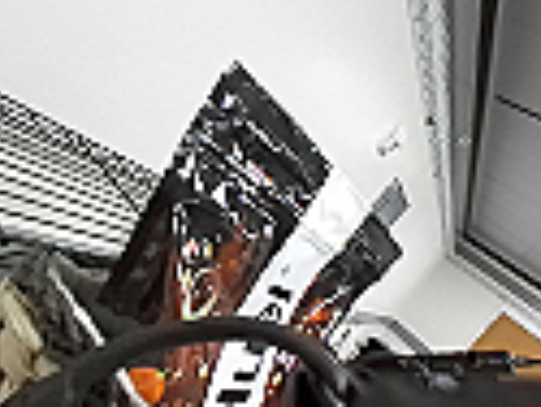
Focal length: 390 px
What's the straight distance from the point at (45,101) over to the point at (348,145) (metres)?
Around 0.990 metres.
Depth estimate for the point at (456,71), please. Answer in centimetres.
149.5 centimetres, roughly.
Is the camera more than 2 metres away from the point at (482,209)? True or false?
True.
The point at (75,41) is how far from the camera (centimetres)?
That's 61.4 centimetres.
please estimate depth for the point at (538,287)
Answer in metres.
The camera is 3.664 metres from the point at (538,287).
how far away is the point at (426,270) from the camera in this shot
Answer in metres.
Close to 3.789 metres.
